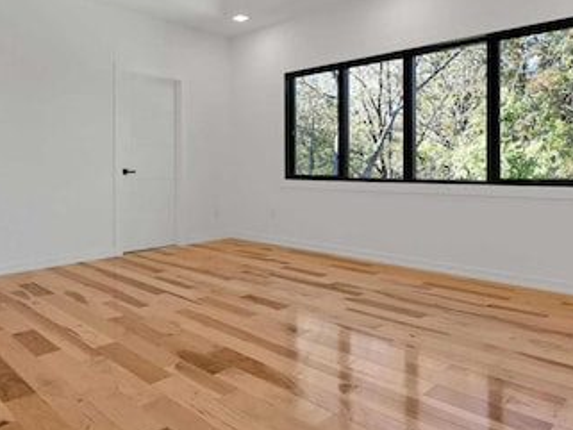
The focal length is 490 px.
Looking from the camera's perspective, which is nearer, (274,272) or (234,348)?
(234,348)

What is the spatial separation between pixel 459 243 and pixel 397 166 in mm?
1016

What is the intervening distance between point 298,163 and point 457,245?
87.9 inches

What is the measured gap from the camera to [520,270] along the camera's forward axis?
421 cm

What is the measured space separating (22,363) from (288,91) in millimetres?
4285

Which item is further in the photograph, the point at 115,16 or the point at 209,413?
the point at 115,16

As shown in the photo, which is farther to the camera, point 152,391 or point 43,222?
point 43,222

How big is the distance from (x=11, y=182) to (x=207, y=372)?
326 cm

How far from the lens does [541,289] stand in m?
4.07

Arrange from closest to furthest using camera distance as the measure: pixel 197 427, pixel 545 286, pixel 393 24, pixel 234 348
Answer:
pixel 197 427, pixel 234 348, pixel 545 286, pixel 393 24

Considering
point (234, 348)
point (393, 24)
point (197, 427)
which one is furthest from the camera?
point (393, 24)

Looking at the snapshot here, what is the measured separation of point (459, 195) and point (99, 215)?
3740mm

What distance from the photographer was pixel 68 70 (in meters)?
4.93

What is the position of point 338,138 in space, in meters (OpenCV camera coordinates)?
(0.60, -0.91, 5.61)

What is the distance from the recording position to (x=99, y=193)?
5333mm

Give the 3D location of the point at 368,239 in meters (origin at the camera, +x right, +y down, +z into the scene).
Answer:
(0.87, 0.24, 5.26)

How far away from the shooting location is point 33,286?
419 centimetres

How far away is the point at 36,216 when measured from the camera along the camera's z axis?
191 inches

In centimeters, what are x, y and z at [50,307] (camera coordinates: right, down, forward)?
(-170, 65, 359)

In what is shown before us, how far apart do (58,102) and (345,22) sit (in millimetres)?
3183

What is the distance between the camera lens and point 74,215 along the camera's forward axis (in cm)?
514

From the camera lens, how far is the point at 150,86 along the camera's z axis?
5.84 meters

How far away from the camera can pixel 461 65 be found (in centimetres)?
449
